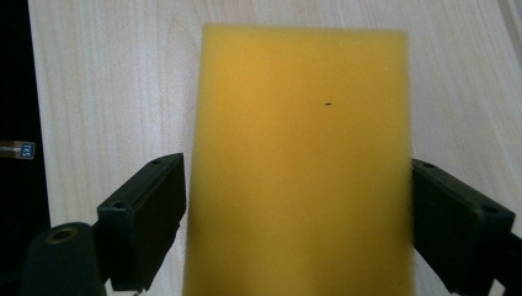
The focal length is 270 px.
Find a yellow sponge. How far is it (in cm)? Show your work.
Location: (299, 216)
Edges: (193, 160), (409, 160)
Apparent size = 409 - 193 = 216 px
Real size: about 6.0 cm
Depth = focal length * real size / apparent size = 270 * 6.0 / 216 = 7.5 cm
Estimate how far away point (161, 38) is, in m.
0.125
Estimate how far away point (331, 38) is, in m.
0.074
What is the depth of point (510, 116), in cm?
11.8
